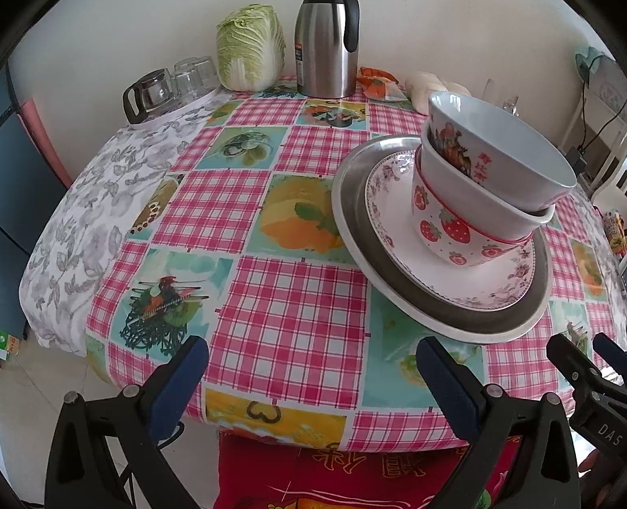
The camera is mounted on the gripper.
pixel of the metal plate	<392, 273>
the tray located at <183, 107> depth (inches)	16.3
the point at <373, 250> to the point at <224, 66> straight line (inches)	19.5
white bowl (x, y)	<472, 196>
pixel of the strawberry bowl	<444, 228>
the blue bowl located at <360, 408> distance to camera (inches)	Not found.
